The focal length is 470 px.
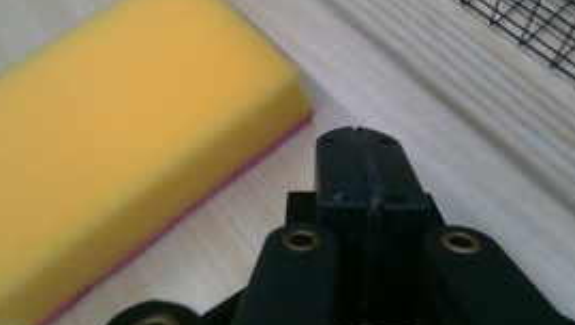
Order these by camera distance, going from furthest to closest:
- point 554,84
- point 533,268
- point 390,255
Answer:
point 554,84 > point 533,268 > point 390,255

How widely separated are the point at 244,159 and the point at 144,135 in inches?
1.27

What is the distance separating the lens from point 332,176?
87 mm

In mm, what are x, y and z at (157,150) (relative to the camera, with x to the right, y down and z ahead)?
(-36, -3, 131)

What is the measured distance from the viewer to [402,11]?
0.174 m

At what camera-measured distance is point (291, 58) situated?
17.3cm

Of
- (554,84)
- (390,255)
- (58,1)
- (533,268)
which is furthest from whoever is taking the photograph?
(58,1)

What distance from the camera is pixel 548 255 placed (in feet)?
0.432

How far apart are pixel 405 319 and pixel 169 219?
0.088 m

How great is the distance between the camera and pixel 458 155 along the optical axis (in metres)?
0.148

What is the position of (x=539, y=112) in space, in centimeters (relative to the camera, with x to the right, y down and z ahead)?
(8.4, -1.7, 14.9)

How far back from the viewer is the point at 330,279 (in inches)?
2.49

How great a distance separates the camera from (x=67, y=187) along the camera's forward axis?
0.426 feet

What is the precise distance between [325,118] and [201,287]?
68 millimetres

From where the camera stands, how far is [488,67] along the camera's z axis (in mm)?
159

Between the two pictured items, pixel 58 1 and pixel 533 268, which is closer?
pixel 533 268

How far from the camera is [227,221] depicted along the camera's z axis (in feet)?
0.496

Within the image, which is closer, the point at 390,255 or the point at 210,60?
the point at 390,255

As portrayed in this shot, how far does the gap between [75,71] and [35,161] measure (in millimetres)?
31

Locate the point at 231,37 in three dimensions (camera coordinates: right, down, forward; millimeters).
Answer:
(-17, -39, 143)

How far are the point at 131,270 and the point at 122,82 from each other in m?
0.059

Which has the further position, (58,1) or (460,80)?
(58,1)

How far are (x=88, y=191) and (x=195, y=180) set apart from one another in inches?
1.14
